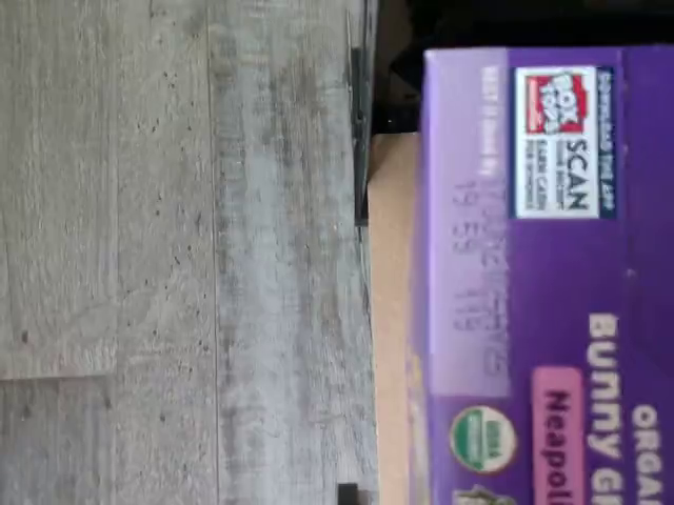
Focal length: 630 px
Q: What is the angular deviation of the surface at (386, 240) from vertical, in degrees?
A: 82 degrees
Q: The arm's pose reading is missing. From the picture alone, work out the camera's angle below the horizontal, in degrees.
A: 81 degrees
